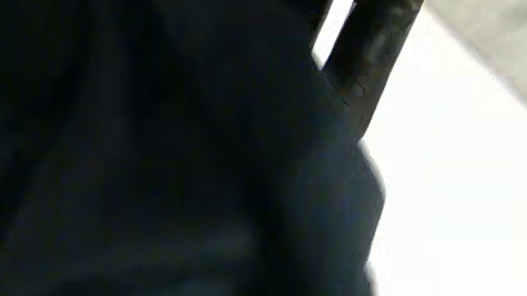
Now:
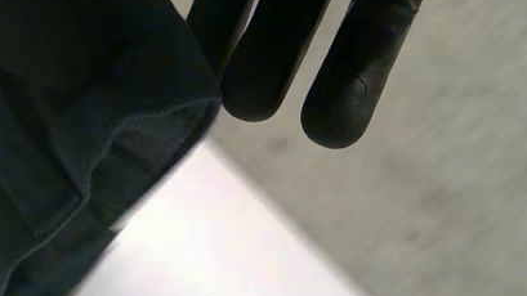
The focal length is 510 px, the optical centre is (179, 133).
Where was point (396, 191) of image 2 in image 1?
out of view
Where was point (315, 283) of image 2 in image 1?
out of view
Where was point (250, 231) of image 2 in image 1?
[480, 112]
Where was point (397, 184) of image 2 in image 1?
out of view
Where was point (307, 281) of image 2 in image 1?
out of view
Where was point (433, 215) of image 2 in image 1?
out of view
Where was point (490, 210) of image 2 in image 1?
out of view
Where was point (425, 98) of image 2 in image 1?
out of view
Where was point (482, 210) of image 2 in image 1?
out of view
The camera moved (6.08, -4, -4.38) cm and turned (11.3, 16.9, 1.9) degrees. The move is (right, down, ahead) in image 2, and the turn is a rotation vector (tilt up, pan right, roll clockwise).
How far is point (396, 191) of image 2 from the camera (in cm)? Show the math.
Match in image 1: out of view, so can't triangulate
Estimated depth ≈ 64.3 cm
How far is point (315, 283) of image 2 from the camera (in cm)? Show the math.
Match in image 1: out of view, so can't triangulate
Estimated depth ≈ 63.5 cm
